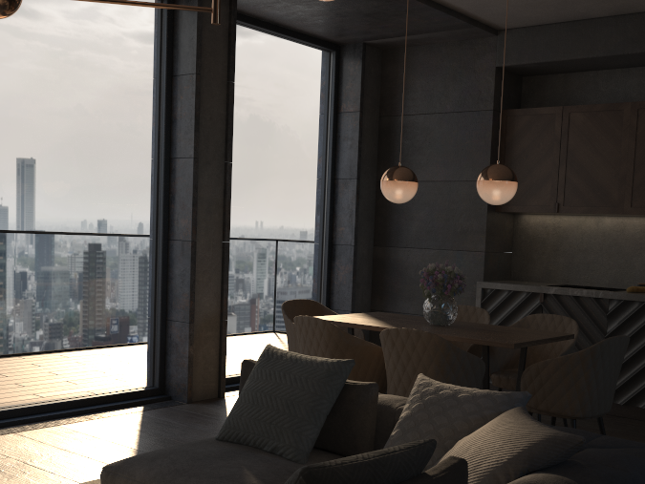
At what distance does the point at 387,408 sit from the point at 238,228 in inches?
144

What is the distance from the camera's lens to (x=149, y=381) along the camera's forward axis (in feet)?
20.8

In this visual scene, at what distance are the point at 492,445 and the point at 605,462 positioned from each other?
1.24ft

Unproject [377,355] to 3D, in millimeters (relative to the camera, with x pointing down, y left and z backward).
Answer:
(641, -313, -4716)

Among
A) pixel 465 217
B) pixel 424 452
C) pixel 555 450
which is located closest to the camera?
pixel 424 452

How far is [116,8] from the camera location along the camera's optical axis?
6031mm

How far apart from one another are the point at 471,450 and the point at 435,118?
199 inches

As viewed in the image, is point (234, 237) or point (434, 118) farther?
point (434, 118)

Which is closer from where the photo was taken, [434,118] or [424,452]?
[424,452]

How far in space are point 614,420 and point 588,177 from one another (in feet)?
6.39

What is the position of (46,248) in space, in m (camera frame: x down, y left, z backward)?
(0.05, 1.81, -5.66)

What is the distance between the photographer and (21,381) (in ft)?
18.2

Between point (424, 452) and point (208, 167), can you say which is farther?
point (208, 167)

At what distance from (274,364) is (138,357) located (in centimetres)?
281

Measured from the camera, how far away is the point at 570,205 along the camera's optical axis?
682 cm

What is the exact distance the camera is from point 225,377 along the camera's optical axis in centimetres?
651

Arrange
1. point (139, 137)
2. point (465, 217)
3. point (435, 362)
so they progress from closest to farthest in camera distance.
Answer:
point (435, 362)
point (139, 137)
point (465, 217)

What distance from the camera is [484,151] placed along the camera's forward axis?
7192 millimetres

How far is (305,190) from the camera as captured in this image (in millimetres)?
7583

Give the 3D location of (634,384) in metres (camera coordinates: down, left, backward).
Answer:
(1.07, -2.36, -6.22)

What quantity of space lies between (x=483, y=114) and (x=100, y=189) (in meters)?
3.24

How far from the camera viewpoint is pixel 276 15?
6896 millimetres

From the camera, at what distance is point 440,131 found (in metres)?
7.49
